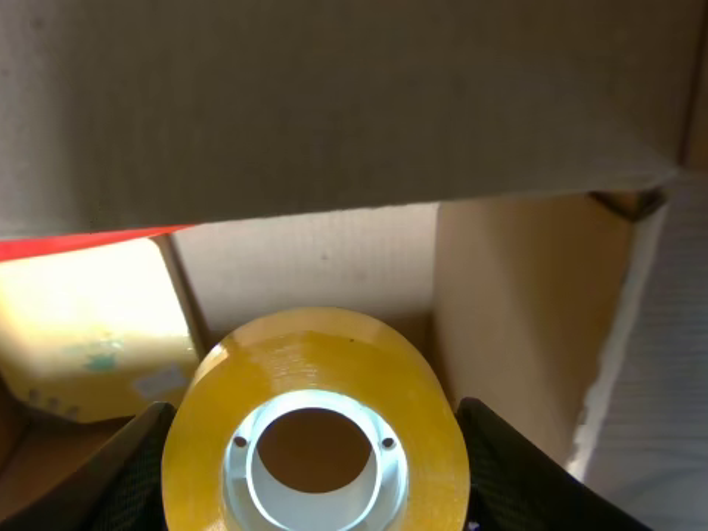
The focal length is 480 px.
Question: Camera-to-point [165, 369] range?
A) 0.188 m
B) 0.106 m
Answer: A)

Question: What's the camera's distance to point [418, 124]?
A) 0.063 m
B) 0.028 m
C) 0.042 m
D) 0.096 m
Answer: A)

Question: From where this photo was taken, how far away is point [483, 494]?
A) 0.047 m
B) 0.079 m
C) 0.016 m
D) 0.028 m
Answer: B)

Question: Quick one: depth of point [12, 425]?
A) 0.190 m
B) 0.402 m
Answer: A)

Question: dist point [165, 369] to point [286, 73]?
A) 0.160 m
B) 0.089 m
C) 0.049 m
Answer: A)

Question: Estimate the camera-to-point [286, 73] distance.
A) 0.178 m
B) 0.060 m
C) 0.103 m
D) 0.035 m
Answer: B)

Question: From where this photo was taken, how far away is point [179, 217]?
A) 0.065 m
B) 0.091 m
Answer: A)

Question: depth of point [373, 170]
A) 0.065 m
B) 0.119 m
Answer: A)

